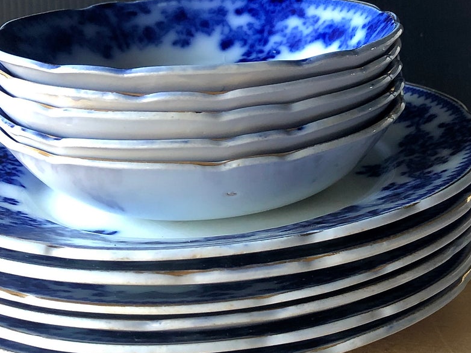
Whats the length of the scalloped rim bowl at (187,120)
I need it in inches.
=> It measures roughly 4.5 in.
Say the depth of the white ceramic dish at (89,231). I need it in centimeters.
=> Roughly 37.8 cm.
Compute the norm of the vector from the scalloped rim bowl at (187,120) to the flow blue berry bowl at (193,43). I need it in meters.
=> It comes to 0.132 m.
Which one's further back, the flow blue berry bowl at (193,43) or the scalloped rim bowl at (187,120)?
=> The flow blue berry bowl, it's more distant.
